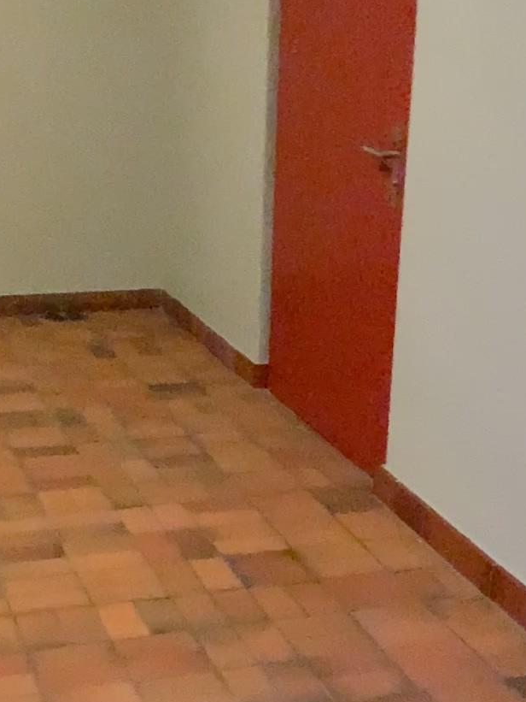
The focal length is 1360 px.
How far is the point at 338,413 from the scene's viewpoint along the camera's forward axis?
4.53 metres

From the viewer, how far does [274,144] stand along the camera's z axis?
489 centimetres

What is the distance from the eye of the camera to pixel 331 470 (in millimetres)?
4367

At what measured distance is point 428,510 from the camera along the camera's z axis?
3.91 metres

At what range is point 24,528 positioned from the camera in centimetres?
380

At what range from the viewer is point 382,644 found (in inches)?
127

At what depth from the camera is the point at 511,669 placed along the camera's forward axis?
10.2ft

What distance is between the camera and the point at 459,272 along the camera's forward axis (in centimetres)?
364

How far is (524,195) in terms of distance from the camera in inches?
130
